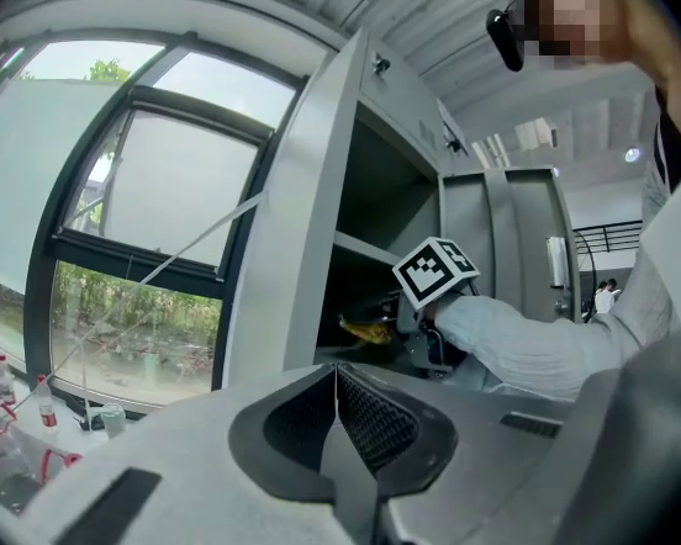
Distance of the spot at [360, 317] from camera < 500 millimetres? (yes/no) yes
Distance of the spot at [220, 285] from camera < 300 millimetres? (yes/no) no
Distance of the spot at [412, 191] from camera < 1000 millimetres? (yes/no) yes
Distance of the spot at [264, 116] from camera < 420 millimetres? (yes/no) no
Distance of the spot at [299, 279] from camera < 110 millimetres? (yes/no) no
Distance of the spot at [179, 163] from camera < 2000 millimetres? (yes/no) yes
